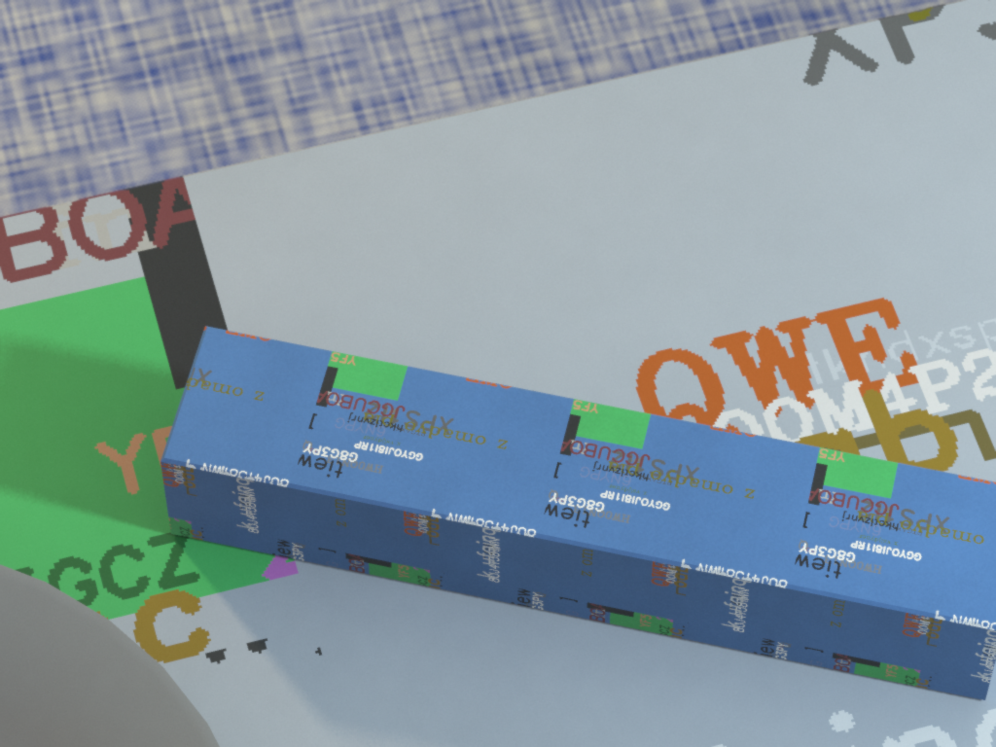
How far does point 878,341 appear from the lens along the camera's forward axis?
926 millimetres

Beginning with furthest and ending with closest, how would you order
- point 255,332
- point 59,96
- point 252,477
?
point 59,96, point 255,332, point 252,477

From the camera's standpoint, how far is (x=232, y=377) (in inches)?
34.48

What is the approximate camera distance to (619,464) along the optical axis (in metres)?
0.86

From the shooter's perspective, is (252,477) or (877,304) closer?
(252,477)

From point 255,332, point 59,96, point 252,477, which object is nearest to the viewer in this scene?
point 252,477

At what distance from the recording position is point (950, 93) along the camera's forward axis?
3.179 feet

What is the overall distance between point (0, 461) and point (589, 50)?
0.96 metres

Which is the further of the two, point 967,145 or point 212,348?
point 967,145

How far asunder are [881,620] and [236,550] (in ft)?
0.53

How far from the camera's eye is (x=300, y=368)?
0.88 m

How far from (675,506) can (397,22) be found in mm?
1012

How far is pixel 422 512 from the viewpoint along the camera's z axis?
0.86 meters

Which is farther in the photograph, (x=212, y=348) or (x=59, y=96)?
(x=59, y=96)

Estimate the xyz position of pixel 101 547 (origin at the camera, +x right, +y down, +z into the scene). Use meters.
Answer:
(-0.099, 0.043, 0.892)

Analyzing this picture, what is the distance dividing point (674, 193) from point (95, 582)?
189 millimetres

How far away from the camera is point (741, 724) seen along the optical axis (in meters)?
0.87

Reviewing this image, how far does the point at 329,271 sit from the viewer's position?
0.94m

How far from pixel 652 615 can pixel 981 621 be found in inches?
3.24

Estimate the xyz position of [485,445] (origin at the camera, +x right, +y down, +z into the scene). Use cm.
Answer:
(-0.3, 1.8, 86.6)

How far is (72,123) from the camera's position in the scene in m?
1.81

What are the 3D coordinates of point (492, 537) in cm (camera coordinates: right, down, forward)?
(-0.1, 3.9, 85.7)
